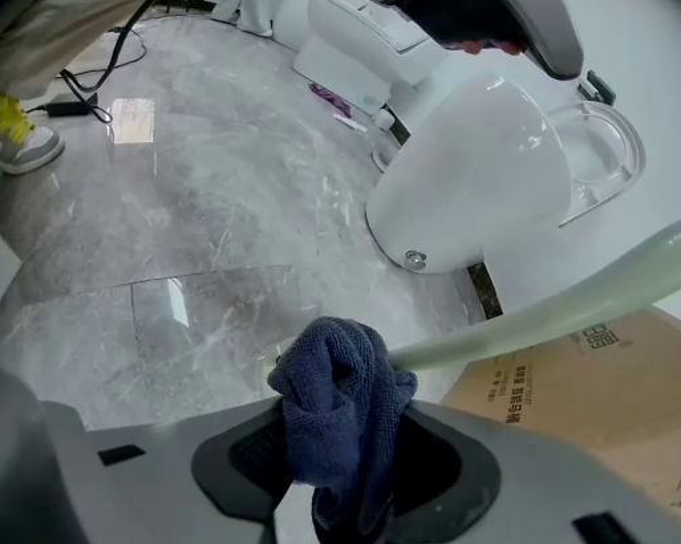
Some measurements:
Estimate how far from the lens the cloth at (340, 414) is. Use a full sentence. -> The camera sees the cloth at (340, 414) at a depth of 0.067 metres.
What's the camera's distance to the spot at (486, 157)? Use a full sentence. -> In camera coordinates, the spot at (486, 157) has a depth of 0.268 metres.
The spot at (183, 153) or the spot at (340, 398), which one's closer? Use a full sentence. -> Measured from the camera, the closer of the spot at (340, 398) and the spot at (183, 153) is the spot at (340, 398).
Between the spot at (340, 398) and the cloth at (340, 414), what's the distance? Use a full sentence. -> The actual distance between the spot at (340, 398) and the cloth at (340, 414) is close to 0.007 metres.
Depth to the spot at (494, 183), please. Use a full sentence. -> The scene depth at the spot at (494, 183) is 0.284 metres.
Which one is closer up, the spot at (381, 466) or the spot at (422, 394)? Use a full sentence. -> For the spot at (381, 466) versus the spot at (422, 394), closer to the camera is the spot at (381, 466).
